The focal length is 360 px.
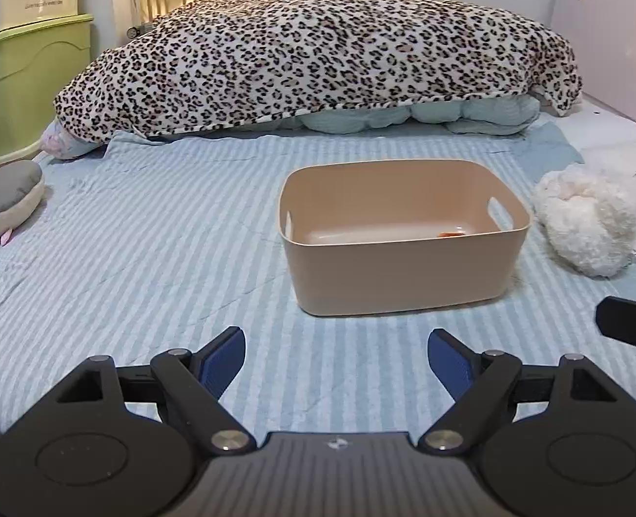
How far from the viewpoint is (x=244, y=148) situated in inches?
33.72

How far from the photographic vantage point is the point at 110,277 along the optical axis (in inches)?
19.69

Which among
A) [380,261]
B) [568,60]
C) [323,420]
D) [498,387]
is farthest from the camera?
[568,60]

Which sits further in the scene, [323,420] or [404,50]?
[404,50]

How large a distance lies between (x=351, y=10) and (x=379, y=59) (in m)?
0.17

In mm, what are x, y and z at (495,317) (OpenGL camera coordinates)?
(221, -76, -415)

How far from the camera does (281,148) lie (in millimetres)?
855

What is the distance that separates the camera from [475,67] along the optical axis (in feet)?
2.51

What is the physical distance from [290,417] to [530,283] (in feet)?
1.20

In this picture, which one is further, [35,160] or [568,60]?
[35,160]

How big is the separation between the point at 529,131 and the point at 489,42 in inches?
11.67

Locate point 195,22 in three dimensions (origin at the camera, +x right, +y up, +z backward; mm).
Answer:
(-362, 668, -842)

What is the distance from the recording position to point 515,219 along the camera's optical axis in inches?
16.34

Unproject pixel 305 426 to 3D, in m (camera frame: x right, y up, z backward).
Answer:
(-0.014, -0.164, -0.329)

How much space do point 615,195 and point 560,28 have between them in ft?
4.22

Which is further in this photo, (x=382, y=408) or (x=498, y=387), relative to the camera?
(x=382, y=408)

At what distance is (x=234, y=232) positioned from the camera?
0.58 metres

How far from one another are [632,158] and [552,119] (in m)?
0.31

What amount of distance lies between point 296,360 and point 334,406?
7.1 centimetres

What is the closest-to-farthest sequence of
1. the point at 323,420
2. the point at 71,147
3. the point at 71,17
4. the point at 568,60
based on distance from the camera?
the point at 323,420 < the point at 568,60 < the point at 71,147 < the point at 71,17

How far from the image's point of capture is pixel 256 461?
0.183ft

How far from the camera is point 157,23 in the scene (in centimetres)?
123.5

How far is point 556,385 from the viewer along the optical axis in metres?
0.07
